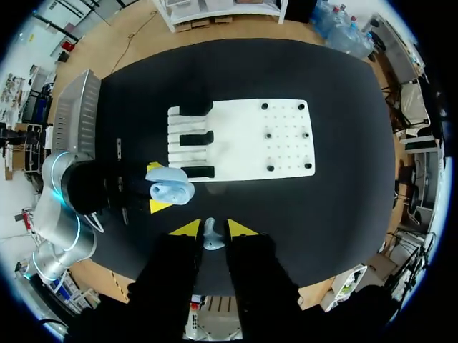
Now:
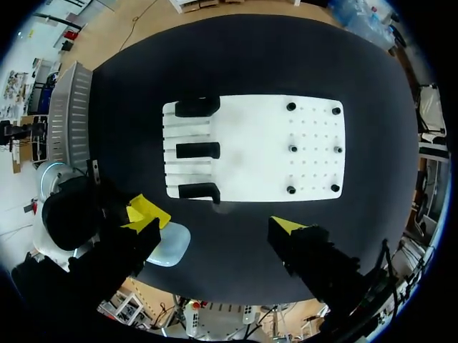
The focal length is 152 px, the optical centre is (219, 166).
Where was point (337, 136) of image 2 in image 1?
[304, 126]
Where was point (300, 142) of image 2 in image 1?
[274, 132]
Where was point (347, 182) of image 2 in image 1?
[318, 162]
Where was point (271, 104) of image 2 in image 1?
[249, 105]
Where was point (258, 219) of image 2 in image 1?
[246, 196]
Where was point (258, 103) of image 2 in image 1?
[240, 105]
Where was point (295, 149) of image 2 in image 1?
[270, 137]
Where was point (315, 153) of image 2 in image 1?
[287, 140]
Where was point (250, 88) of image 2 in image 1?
[234, 95]
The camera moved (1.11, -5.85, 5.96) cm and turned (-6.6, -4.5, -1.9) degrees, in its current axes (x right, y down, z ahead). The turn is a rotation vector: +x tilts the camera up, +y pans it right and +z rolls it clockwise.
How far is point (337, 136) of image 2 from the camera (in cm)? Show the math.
Same point in image 1: (304, 126)
Lens distortion: too large to triangulate
Depth by eye ≈ 17.9 cm
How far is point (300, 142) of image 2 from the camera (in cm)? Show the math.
Same point in image 1: (274, 132)
Lens distortion: too large to triangulate
Depth by eye ≈ 19.4 cm
